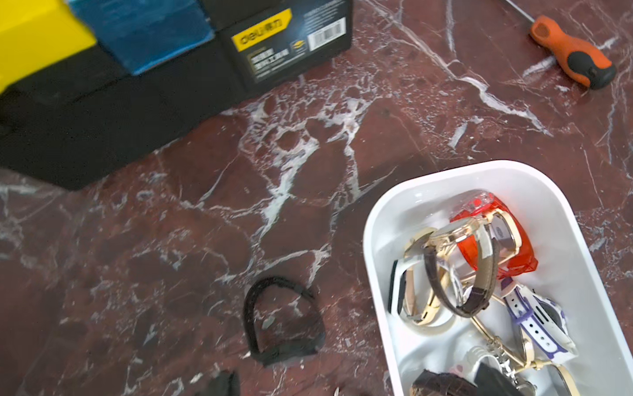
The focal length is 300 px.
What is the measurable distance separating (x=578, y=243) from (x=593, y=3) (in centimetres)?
32.3

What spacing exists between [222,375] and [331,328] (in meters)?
0.188

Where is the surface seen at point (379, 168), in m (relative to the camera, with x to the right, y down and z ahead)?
(0.067, -0.028, 0.302)

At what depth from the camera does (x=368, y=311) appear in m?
0.263

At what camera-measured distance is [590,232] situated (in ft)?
0.835

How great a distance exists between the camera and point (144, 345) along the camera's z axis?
0.282 meters

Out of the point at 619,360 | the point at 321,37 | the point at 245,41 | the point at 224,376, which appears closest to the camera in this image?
the point at 224,376

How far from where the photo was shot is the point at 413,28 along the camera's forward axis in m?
0.348

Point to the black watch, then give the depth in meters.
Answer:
(284, 321), 0.271 meters

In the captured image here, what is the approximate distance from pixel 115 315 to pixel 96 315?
1.7cm

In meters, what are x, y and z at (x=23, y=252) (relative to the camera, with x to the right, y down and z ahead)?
(-0.279, 0.051, 0.325)

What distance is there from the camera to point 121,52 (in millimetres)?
223

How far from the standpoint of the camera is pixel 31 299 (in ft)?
1.014

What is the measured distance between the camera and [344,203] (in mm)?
296

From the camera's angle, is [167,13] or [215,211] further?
[215,211]

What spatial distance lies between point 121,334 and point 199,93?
217 millimetres

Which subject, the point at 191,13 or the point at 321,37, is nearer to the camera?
the point at 191,13

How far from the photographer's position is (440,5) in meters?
0.354
